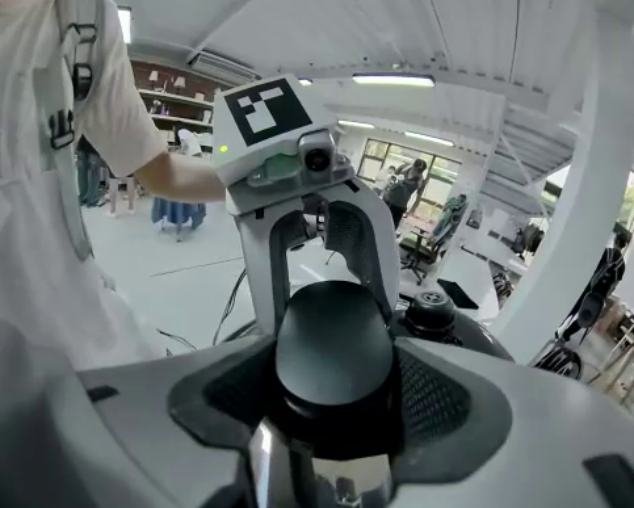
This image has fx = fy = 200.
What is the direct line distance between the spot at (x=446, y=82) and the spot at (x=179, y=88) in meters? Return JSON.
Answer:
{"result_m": 4.62}
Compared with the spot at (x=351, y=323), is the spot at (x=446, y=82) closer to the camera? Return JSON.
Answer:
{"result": false}
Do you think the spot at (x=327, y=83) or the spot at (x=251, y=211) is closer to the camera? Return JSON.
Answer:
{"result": "spot at (x=251, y=211)"}
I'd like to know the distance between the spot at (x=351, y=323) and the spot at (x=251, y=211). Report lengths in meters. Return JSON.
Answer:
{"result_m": 0.10}
